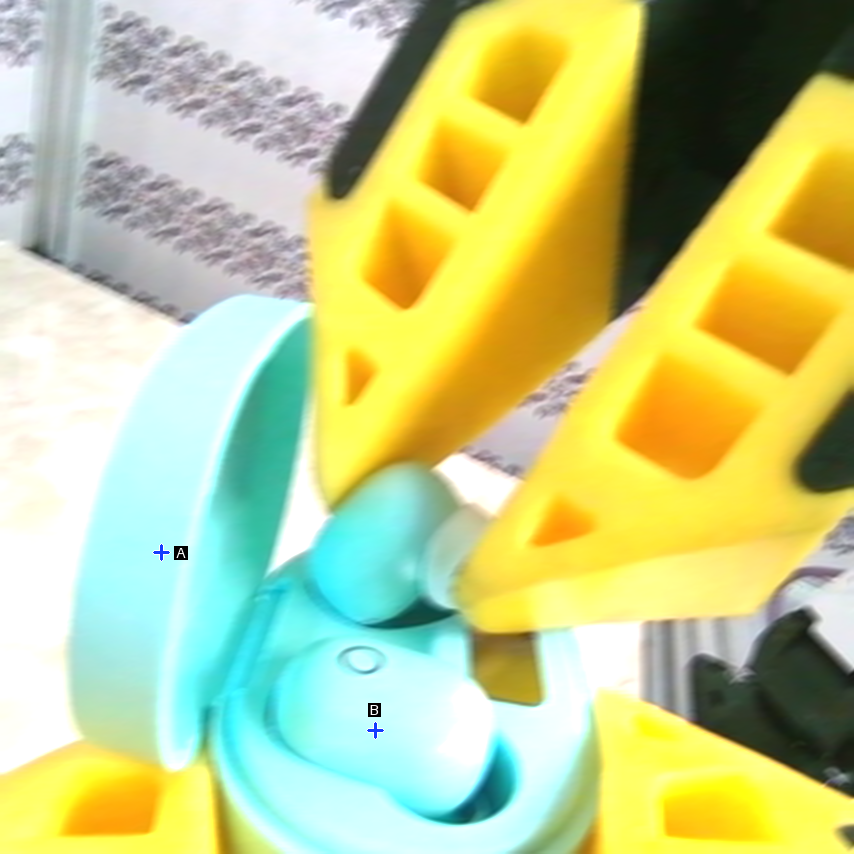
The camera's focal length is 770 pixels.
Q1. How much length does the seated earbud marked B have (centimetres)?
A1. 2.2 cm

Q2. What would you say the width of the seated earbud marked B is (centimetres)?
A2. 1.4 cm

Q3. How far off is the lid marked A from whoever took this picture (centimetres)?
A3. 6.4 cm

